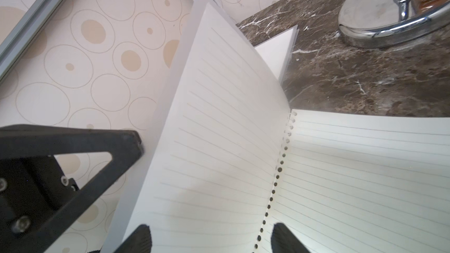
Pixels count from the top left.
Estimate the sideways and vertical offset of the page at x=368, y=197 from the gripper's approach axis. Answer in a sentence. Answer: Aligning the claw with the page at x=368, y=197 in the gripper's frame takes 15.1 centimetres right and 4.0 centimetres down.
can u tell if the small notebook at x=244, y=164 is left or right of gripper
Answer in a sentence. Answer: To center on the small notebook at x=244, y=164, the arm must translate right.
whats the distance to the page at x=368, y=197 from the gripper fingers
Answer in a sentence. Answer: The page at x=368, y=197 lies roughly 16.9 centimetres from the fingertips.
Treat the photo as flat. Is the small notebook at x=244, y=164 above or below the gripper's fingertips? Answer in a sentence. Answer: In the photo, the small notebook at x=244, y=164 is above the gripper's fingertips.
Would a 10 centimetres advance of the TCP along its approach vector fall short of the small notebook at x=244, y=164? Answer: No
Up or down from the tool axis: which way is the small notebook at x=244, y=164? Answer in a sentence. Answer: In the tool frame, pointing straight at the small notebook at x=244, y=164 requires the gripper to move down.
